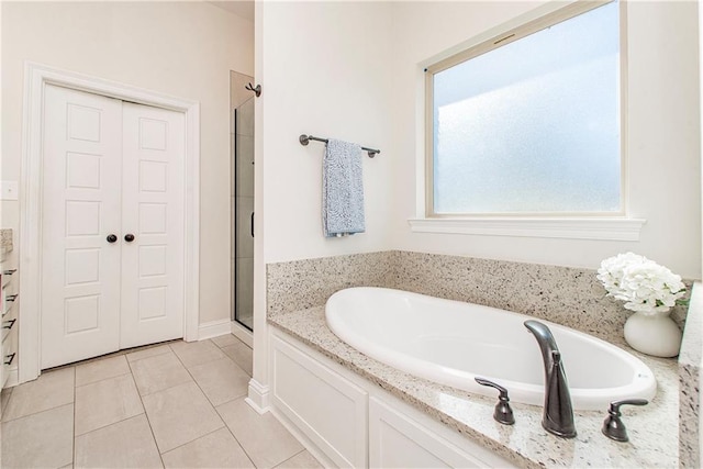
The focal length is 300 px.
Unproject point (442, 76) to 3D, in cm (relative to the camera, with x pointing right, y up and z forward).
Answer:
(62, 109, 207)

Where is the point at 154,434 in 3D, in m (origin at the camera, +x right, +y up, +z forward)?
(-0.92, -0.93, 1.41)

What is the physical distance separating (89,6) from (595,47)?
10.3 feet

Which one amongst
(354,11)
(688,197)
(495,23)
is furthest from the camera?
(354,11)

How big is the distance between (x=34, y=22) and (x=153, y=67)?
64 cm

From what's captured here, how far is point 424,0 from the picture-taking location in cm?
200

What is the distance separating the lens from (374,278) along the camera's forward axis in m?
2.12

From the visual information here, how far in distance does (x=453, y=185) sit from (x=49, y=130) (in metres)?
2.70

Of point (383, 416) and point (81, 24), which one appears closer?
point (383, 416)

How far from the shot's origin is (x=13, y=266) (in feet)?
6.07

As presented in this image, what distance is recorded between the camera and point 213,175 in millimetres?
2641

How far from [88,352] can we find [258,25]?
2.46m

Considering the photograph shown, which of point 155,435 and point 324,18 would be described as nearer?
point 155,435

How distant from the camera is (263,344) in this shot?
1.63m

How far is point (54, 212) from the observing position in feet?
6.64

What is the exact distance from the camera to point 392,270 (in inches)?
88.0

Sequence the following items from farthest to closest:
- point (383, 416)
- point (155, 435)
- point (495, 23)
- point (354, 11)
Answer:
point (354, 11) → point (495, 23) → point (155, 435) → point (383, 416)

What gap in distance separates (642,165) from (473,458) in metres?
1.35

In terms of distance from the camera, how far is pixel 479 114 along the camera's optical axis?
1882 millimetres

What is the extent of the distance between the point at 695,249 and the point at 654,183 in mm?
291

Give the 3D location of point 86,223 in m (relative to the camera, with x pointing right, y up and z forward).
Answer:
(-1.89, 0.08, 2.14)

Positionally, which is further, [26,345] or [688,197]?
[26,345]

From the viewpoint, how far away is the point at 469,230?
1.81 meters
